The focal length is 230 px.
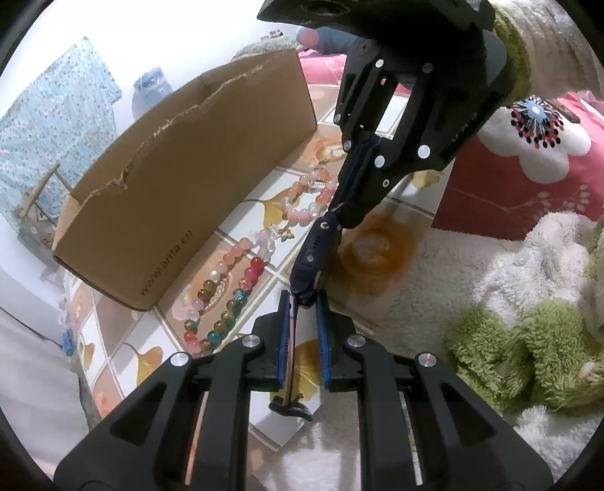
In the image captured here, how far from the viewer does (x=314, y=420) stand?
0.105 meters

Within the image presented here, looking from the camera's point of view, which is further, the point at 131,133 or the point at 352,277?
the point at 131,133

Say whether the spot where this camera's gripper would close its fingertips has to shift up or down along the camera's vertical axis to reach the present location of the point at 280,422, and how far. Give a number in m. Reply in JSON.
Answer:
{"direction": "down", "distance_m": 0.072}

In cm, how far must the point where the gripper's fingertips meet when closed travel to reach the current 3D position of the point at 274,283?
3.9

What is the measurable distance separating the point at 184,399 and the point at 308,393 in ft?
0.273

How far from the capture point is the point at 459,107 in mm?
68

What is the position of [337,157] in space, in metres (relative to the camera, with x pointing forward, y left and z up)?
(0.228, -0.035, 0.088)

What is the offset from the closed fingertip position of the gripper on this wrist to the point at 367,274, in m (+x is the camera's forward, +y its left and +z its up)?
(0.018, -0.043, 0.013)

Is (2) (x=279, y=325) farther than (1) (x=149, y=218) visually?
No

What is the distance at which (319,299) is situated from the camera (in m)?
0.111

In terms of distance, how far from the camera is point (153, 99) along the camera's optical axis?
121.5 cm

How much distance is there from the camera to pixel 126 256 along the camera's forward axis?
0.148m

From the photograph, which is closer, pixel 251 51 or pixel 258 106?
pixel 258 106

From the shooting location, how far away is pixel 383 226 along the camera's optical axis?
165 millimetres

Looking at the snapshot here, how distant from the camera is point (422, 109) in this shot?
84 millimetres

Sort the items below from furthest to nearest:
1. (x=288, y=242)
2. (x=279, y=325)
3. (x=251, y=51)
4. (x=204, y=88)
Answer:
(x=251, y=51) → (x=204, y=88) → (x=288, y=242) → (x=279, y=325)

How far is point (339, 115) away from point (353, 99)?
0.014 metres

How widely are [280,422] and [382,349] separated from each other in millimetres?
86

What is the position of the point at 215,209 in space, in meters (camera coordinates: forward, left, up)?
(0.206, 0.082, 0.031)

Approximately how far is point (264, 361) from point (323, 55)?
2.141ft

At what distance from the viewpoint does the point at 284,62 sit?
170 millimetres

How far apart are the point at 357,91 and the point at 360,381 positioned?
15.1cm

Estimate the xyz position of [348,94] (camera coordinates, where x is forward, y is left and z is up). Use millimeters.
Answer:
(124, -29, 94)

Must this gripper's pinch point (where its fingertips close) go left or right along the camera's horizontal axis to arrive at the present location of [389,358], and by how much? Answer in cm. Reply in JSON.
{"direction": "right", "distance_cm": 3.0}

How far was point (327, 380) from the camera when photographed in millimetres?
66

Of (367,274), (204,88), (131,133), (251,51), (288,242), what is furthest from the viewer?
(251,51)

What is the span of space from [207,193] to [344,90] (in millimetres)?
141
